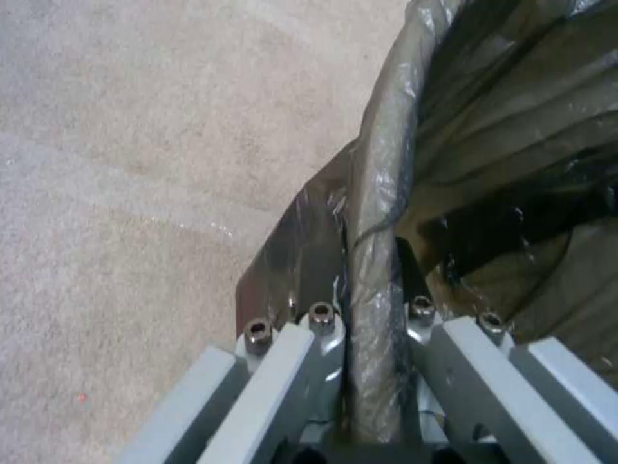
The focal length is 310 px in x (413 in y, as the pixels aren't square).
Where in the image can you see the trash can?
[377, 194]

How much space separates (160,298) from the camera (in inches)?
13.72

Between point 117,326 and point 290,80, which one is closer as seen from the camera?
point 117,326

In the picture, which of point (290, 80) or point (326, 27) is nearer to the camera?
point (290, 80)

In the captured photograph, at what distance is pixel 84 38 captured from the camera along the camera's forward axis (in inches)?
17.24

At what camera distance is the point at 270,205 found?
454 mm

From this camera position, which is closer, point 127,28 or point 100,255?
point 100,255

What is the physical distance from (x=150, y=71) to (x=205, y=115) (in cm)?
9.2

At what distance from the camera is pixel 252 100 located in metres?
0.52

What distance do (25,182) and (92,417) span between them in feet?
0.69

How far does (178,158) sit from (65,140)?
0.417 feet

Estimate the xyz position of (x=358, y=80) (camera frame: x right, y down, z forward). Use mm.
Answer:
(100, -241, 648)

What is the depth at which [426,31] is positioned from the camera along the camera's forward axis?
12.6 centimetres

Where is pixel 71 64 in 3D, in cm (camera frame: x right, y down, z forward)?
(-32.0, -17.2, 41.5)

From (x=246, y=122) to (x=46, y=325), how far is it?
12.54 inches

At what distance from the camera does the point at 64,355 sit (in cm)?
29.2

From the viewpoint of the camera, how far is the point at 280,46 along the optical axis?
0.60m

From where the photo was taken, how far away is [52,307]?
303 millimetres
